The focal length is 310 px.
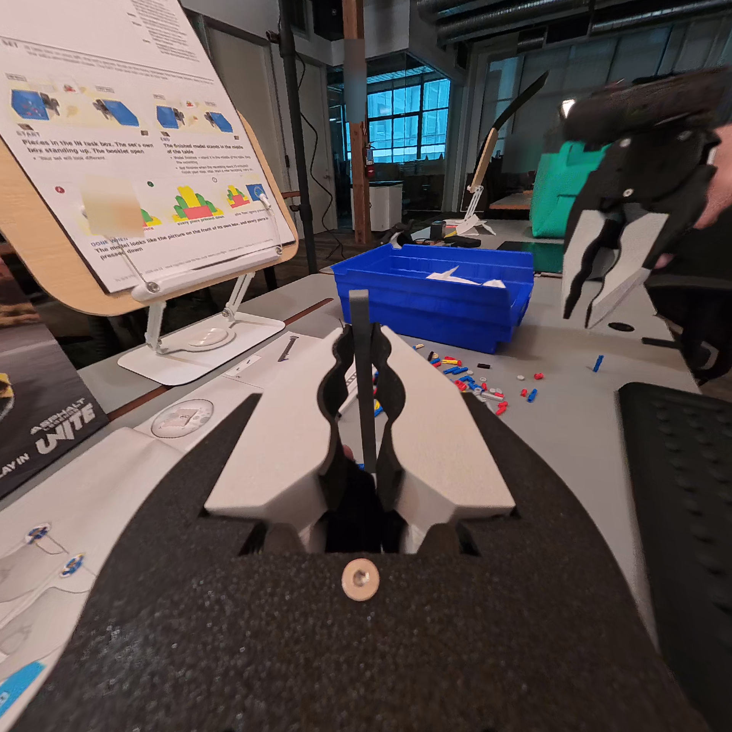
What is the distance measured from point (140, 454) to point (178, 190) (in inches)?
12.46

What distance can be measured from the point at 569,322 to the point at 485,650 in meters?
0.597

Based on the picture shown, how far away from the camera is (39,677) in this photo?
0.165 metres

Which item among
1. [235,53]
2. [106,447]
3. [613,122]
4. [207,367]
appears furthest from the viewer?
[235,53]

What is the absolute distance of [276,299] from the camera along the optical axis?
0.687 m

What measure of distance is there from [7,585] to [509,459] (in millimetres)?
333

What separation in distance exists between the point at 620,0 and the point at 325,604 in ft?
23.380

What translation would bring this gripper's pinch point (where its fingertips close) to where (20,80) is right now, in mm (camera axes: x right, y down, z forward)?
(-321, -251, 133)

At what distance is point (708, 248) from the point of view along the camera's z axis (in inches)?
34.95

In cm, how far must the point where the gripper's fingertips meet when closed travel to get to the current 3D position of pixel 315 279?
70.8

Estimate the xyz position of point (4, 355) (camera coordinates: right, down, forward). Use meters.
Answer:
(-0.310, -0.009, 0.264)

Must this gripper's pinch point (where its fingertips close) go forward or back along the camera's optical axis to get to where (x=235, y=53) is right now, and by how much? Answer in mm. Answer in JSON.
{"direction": "forward", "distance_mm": 3526}

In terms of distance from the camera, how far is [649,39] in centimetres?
492.3

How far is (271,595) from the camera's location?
0.157 ft

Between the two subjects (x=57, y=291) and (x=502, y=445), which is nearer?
(x=502, y=445)

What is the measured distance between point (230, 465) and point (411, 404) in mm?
51

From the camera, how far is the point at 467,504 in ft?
0.213

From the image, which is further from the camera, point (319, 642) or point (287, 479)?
point (287, 479)

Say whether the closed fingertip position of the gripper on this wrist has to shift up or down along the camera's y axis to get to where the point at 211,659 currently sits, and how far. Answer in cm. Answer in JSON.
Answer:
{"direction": "down", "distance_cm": 5.4}

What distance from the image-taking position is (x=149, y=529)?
0.060 m

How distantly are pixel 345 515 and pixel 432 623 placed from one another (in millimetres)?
211

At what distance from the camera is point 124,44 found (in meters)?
0.358

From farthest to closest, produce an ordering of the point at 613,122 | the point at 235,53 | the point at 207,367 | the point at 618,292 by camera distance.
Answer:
the point at 235,53 → the point at 207,367 → the point at 618,292 → the point at 613,122

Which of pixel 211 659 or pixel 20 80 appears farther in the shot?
pixel 20 80

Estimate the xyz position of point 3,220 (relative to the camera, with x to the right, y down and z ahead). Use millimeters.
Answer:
(-318, -127, 269)

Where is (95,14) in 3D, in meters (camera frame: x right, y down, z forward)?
(-0.300, -0.391, 0.342)

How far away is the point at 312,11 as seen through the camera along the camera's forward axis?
4.397 m
